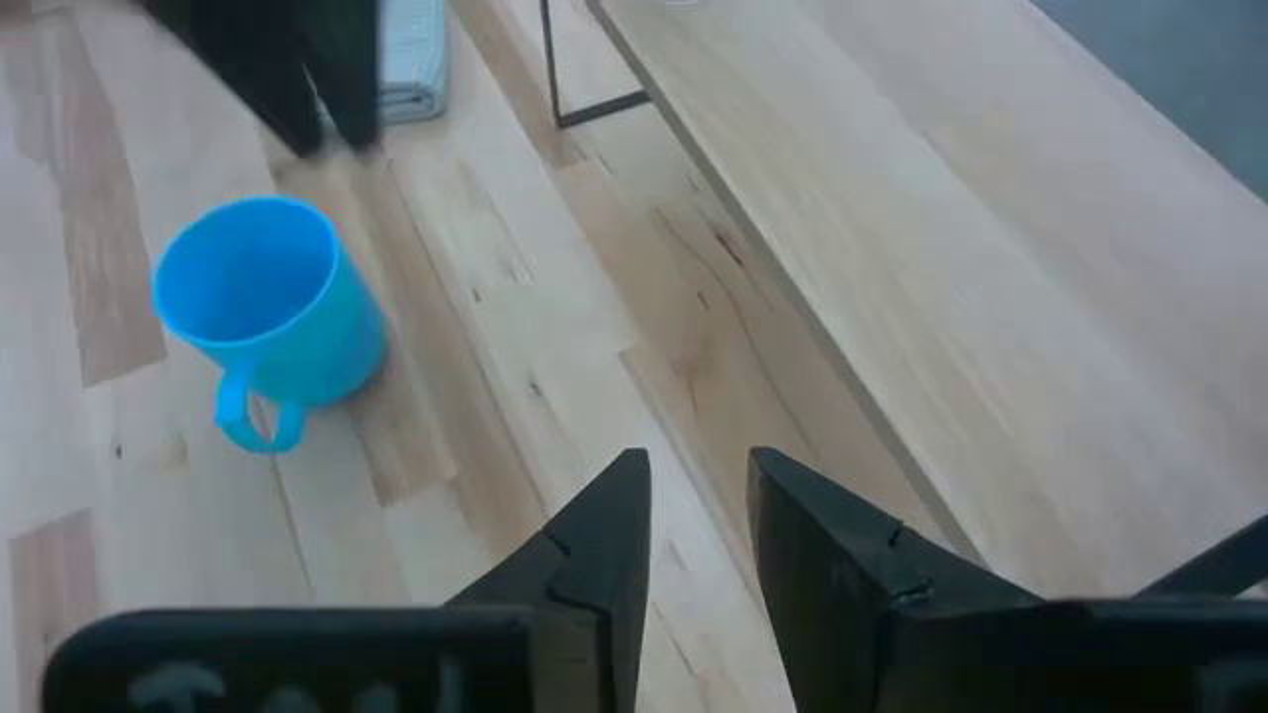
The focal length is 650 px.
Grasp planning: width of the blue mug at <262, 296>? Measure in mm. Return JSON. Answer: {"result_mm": 75}
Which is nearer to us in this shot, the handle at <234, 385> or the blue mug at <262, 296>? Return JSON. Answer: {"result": "handle"}
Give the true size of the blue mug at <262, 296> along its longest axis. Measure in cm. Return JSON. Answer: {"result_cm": 11.0}
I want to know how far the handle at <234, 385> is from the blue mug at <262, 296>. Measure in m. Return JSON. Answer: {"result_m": 0.091}
